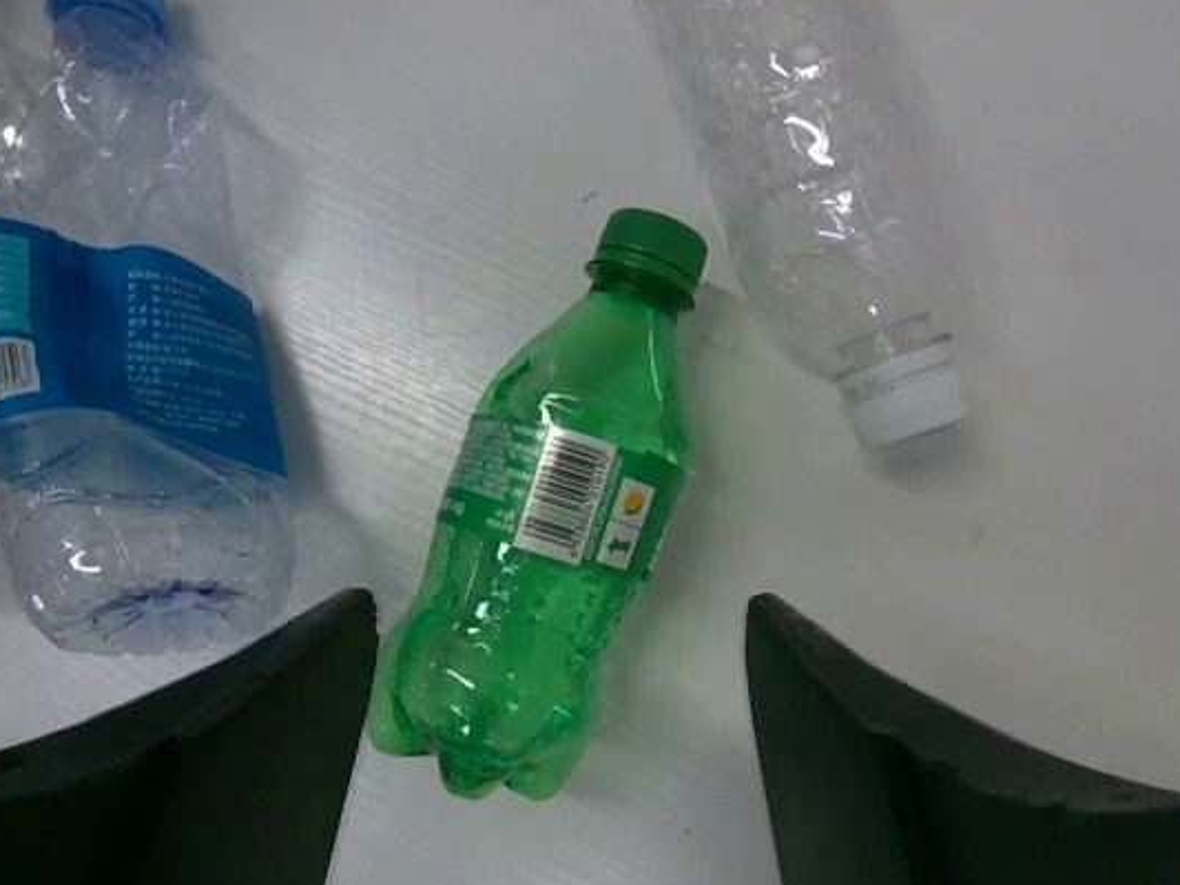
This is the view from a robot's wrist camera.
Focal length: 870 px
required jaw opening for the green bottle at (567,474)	56mm
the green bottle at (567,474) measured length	157mm
